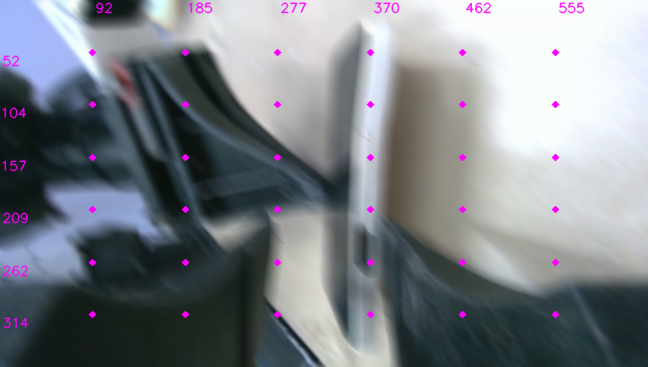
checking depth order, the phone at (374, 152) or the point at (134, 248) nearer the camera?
The phone at (374, 152)
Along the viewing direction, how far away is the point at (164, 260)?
452 millimetres
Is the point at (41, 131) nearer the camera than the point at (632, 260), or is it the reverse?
The point at (632, 260)
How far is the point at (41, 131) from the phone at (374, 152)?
202 millimetres
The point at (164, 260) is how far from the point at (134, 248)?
42 millimetres
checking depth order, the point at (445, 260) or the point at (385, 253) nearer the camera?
The point at (445, 260)
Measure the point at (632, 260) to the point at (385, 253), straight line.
81 millimetres
